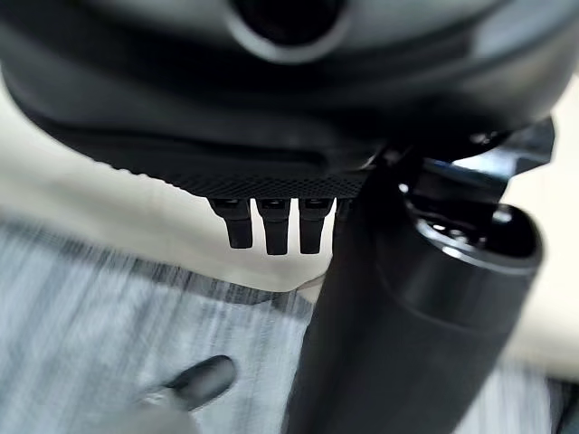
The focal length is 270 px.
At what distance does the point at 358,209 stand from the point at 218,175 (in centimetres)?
3.7

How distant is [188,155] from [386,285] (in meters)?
0.053

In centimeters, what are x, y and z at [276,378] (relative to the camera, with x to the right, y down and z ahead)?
(-6.2, 34.8, 63.3)

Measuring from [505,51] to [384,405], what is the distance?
0.255ft

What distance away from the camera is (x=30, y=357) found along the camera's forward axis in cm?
50.5

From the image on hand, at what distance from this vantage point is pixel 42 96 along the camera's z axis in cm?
5.0

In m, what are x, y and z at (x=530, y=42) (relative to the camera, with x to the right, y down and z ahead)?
(0.036, -0.030, 0.043)

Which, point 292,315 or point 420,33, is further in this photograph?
point 292,315

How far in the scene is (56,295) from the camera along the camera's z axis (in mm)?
543

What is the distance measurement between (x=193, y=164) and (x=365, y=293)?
0.051 meters

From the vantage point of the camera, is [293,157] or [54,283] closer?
[293,157]

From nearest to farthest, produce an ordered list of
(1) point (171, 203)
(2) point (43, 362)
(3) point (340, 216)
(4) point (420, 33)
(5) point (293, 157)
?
(4) point (420, 33), (5) point (293, 157), (3) point (340, 216), (1) point (171, 203), (2) point (43, 362)

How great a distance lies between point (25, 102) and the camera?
5.2 cm

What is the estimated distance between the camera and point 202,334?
0.600 m

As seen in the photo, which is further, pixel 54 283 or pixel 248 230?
pixel 54 283

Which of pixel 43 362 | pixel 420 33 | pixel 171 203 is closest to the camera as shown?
pixel 420 33

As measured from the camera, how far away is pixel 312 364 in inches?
3.17

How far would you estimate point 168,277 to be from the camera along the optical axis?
1.989ft

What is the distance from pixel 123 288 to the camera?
1.900ft

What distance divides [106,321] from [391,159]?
68.1 cm

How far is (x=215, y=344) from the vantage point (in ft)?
1.986

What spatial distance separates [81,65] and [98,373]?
26.86 inches

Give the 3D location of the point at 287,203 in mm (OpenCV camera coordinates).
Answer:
(-7, -11, 128)
